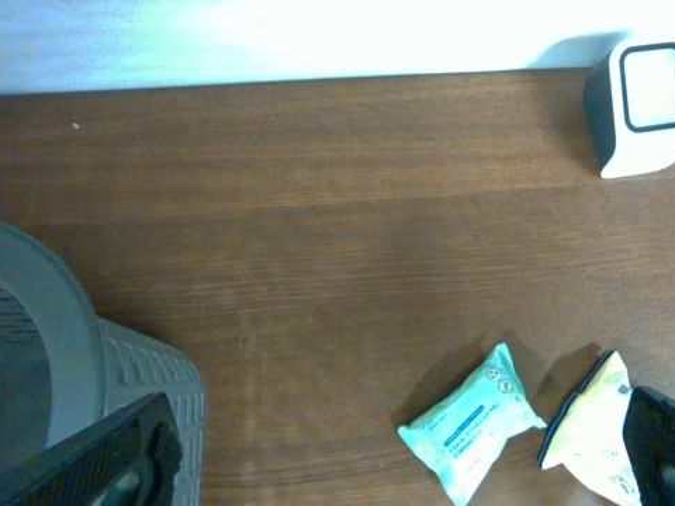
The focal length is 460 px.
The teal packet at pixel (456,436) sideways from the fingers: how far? 47 mm to the right
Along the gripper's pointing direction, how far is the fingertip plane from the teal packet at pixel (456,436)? 230 mm
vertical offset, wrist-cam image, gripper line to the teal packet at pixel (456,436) 260 mm down
